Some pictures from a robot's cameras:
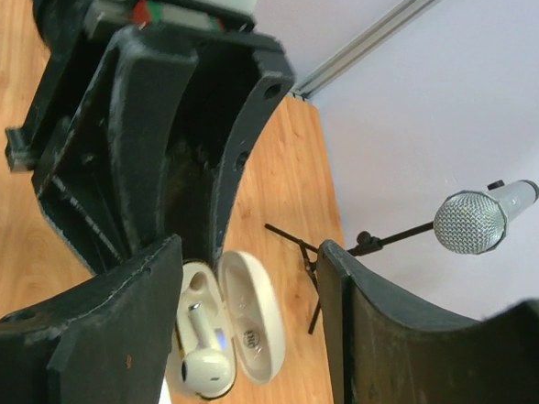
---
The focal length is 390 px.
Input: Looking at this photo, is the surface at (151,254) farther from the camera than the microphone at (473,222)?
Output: No.
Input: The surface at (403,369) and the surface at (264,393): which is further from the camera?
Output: The surface at (264,393).
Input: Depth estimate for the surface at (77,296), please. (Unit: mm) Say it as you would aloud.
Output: Ninety-one millimetres.
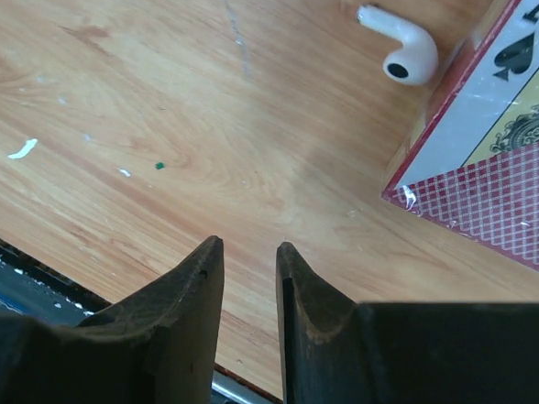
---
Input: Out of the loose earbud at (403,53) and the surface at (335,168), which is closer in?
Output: The loose earbud at (403,53).
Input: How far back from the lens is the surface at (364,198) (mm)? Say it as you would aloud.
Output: One hundred seventy-one millimetres.
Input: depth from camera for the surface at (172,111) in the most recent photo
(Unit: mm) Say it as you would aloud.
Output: One hundred seventy-eight millimetres.
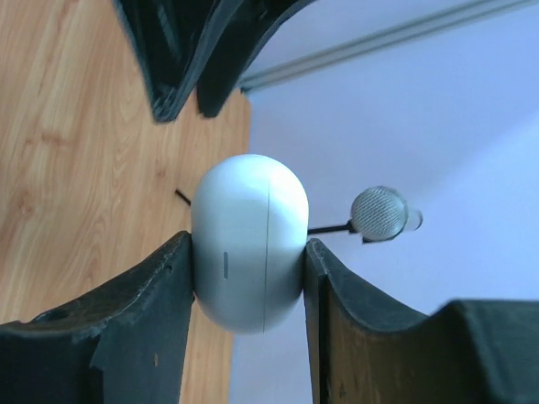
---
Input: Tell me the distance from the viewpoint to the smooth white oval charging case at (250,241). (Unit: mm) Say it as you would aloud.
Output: One hundred twenty-three millimetres.
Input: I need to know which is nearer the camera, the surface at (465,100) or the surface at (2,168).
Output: The surface at (2,168).
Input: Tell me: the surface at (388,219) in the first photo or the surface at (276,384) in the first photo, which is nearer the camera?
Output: The surface at (276,384) in the first photo.
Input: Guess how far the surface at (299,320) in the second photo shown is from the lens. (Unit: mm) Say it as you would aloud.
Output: Seventy-five millimetres.
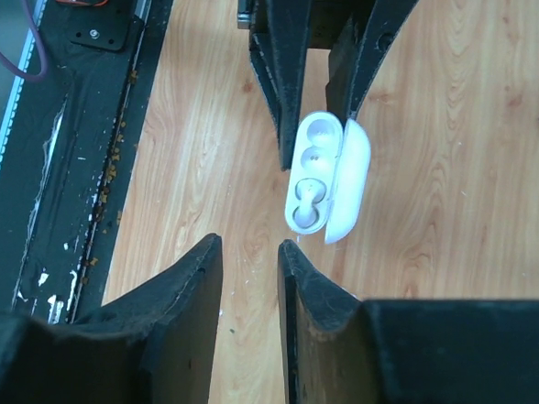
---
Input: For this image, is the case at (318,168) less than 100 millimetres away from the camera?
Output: No.
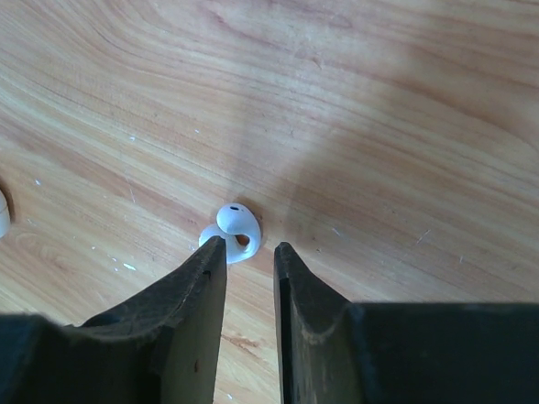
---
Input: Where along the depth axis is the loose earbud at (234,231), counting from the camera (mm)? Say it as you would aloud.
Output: One hundred fifty-seven millimetres.
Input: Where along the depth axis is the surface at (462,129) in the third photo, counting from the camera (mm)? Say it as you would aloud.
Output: Six hundred sixty-nine millimetres.
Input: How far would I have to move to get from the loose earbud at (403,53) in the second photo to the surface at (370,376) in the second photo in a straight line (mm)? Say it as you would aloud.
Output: One hundred seventeen millimetres.
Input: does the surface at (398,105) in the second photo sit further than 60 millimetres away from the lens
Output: Yes.
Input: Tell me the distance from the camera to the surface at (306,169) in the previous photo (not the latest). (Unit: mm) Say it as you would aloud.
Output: Two hundred seven millimetres.
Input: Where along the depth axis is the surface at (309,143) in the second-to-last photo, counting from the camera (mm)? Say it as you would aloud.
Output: Two hundred four millimetres.
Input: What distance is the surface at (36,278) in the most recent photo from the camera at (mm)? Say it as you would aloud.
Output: Two hundred eighty-two millimetres.
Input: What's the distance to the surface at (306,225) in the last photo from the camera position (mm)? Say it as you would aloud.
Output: One hundred fifty millimetres.
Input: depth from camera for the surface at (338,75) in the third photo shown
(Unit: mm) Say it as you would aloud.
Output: Eight hundred forty-two millimetres.
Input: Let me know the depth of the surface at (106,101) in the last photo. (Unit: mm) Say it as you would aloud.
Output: One hundred sixty-four millimetres.
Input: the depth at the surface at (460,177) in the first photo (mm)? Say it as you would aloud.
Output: Six hundred thirty-three millimetres.
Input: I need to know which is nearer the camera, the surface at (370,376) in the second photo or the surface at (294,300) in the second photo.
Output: The surface at (370,376) in the second photo.
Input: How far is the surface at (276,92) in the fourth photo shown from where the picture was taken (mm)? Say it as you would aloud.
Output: Two hundred nineteen millimetres.
